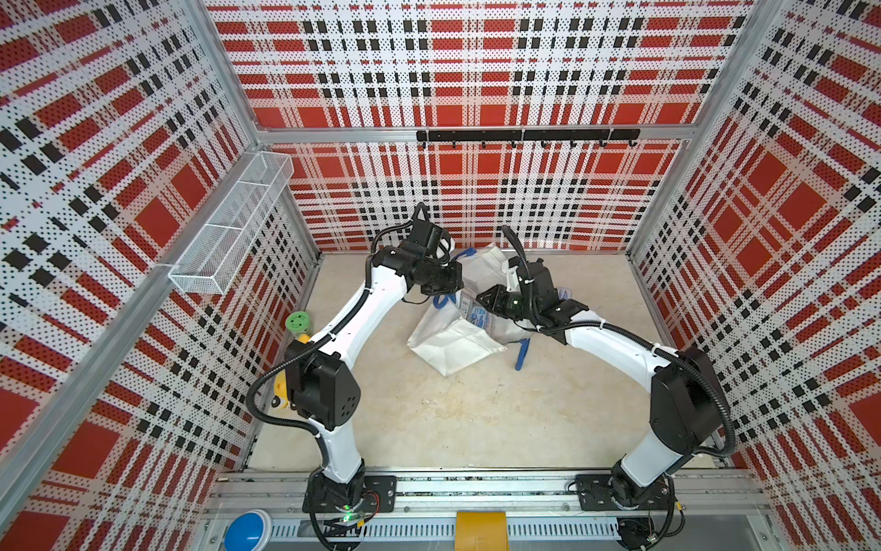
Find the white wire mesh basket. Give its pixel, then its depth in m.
(208, 265), 0.695 m
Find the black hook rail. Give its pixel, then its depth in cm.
(483, 136), 89.0 cm
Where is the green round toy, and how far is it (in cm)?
(298, 322), 99.5 cm
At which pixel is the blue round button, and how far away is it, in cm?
(254, 523), 70.2 cm
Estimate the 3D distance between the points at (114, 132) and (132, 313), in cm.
30.3
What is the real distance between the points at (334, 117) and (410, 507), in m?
0.97
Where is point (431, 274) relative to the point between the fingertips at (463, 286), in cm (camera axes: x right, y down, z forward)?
-6.7, -2.5, -14.6
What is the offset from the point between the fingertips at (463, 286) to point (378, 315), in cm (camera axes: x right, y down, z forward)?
-14.1, 4.7, -29.2
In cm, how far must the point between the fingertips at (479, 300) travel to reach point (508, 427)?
32.9
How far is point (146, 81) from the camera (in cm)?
61.5
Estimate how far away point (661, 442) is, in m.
0.50
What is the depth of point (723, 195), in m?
0.85
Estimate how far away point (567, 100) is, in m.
0.86
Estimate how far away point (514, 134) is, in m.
0.90
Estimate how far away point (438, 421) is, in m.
0.86
